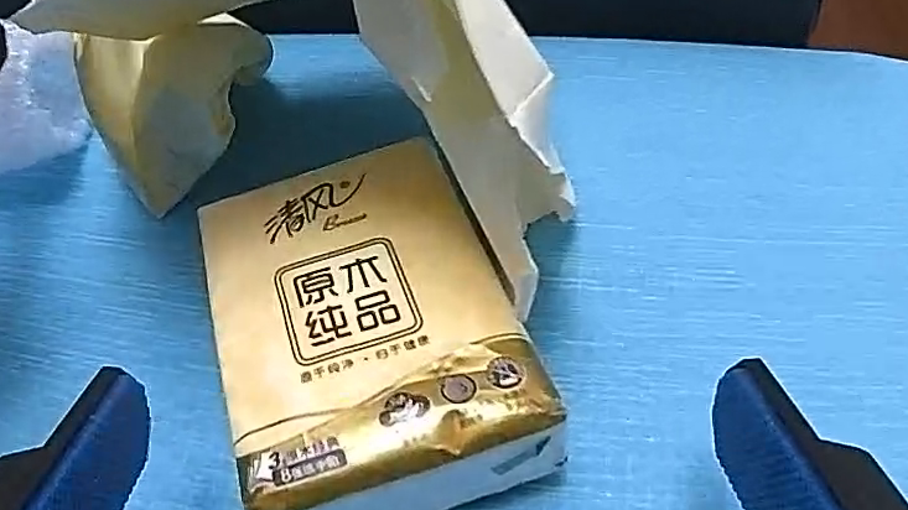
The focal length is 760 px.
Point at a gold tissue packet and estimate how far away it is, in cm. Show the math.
Pixel: (387, 354)
Edge pixels: (223, 391), (510, 296)
Size in pixels = sqrt((510 - 223)**2 + (391 - 296)**2) = 302 px
True size ~ 5.2 cm
Depth = focal length * true size / size in pixels = 760 * 5.2 / 302 = 13.1 cm
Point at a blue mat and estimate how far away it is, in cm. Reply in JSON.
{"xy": [740, 230], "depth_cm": 16.8}
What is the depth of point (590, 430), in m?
0.14
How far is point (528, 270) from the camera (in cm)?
13.1
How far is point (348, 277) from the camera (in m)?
0.14
